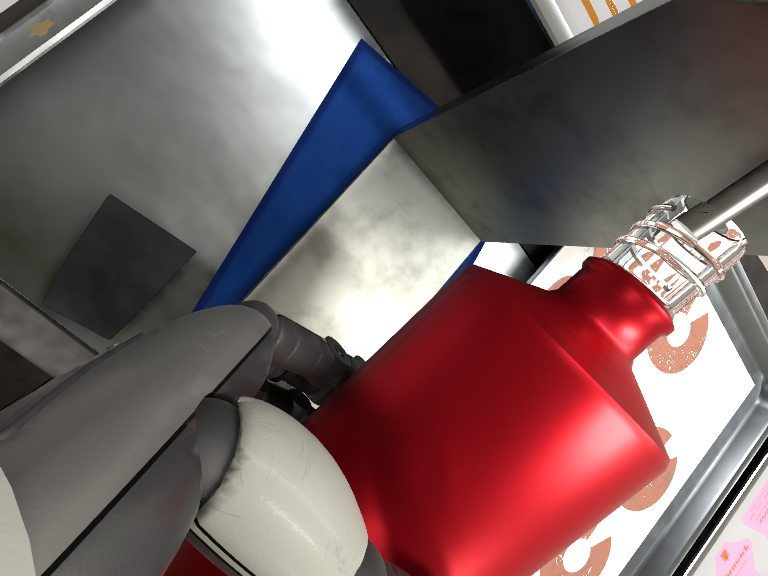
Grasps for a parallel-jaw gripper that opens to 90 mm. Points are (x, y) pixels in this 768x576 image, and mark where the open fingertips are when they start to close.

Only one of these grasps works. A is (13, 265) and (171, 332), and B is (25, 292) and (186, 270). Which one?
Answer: A

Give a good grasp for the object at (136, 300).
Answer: [[49, 240], [166, 313]]

